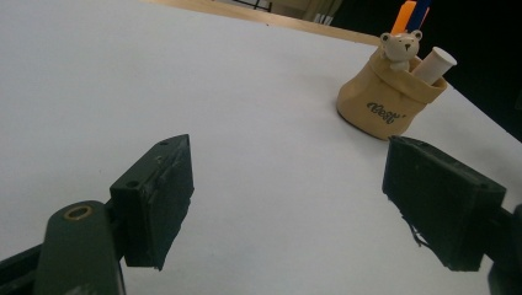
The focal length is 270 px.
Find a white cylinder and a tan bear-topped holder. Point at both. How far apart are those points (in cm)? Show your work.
White cylinder: pixel (440, 60), depth ≈ 25.4 cm
Tan bear-topped holder: pixel (383, 97), depth ≈ 26.5 cm
Gap across the image ≈ 6.0 cm
Depth gap = 26.5 - 25.4 = 1.1 cm
Total distance = sqrt(gap across the image^2 + depth gap^2) = sqrt(6.0^2 + 1.1^2) = 6.1 cm
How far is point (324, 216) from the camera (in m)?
0.198
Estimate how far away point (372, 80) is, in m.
0.266
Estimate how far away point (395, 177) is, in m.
0.094
